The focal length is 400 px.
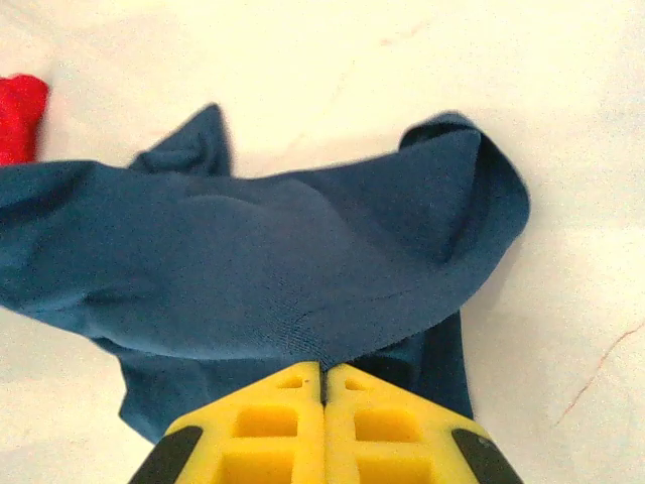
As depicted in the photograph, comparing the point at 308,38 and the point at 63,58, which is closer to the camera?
the point at 308,38

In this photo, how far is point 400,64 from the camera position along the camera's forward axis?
30.1 cm

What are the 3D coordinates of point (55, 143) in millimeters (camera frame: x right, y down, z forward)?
(-319, -119, 473)

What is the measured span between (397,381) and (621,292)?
0.133 metres

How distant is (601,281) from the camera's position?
22.1cm

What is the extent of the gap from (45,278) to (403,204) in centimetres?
26.7

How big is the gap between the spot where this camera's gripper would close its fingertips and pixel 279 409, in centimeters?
2.4

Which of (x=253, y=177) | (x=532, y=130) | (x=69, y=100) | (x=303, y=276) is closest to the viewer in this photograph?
(x=303, y=276)

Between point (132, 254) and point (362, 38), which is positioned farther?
point (362, 38)

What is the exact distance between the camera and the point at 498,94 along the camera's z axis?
26.5 centimetres

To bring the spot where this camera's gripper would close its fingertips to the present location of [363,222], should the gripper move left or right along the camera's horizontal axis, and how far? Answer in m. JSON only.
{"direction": "right", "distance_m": 0.025}

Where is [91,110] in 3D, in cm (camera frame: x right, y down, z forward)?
(-26.7, -15.3, 45.6)

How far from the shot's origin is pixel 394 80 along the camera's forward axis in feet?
0.984

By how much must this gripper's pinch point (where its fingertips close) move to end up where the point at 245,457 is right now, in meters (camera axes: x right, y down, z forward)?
(-0.013, -0.001, -0.035)

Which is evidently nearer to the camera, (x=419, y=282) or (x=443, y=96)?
(x=419, y=282)

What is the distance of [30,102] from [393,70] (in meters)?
0.454

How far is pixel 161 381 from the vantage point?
0.314 metres

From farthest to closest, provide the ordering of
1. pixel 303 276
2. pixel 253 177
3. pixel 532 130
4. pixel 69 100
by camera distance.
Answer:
1. pixel 69 100
2. pixel 253 177
3. pixel 532 130
4. pixel 303 276

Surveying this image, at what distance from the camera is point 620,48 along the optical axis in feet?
0.786

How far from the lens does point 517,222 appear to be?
0.759 feet

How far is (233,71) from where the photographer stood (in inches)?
14.68

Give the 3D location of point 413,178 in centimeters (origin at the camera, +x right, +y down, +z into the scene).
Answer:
(5.8, -3.9, 24.8)

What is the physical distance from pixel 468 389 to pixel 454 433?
0.193 m

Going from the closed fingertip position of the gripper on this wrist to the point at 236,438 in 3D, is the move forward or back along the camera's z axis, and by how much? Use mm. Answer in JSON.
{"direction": "back", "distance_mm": 30}

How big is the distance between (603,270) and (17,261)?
39.7 centimetres

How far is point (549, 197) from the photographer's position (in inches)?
9.44

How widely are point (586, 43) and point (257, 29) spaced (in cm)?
26.9
